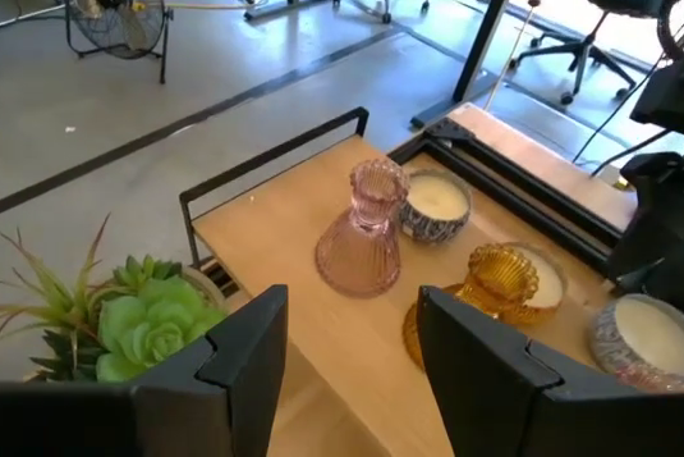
From the middle of the image, which direction, right or left, should a sideways sweep go so that it meets the succulent on its way to the border?
left
If the photo were mistakenly rotated 180 degrees and then flipped left-to-right, which side of centre would the succulent be on, left or right?
left
